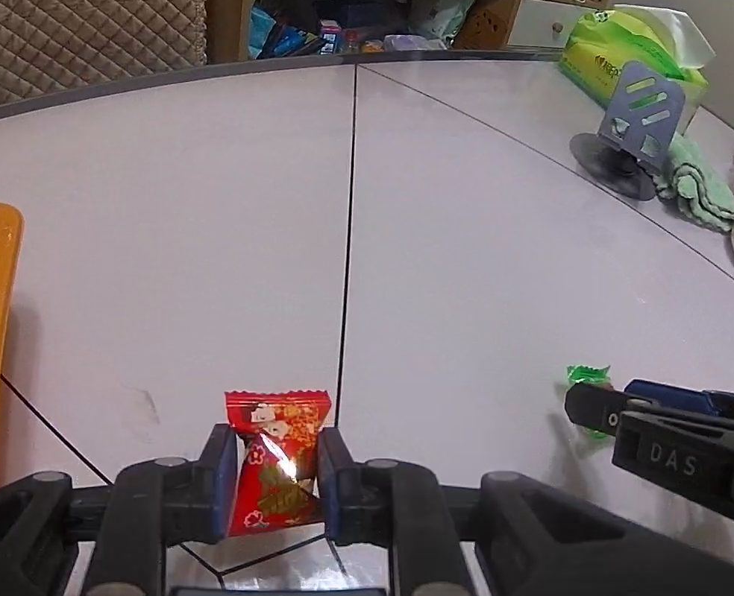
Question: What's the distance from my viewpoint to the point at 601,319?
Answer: I'd say 12.6 in.

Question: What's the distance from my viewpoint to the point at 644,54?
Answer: I'd say 18.5 in.

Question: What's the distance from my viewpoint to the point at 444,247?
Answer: I'd say 12.9 in.

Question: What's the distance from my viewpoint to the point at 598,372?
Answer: I'd say 10.7 in.

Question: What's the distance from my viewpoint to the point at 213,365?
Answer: I'd say 9.5 in.

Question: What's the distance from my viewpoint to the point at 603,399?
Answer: I'd say 8.8 in.

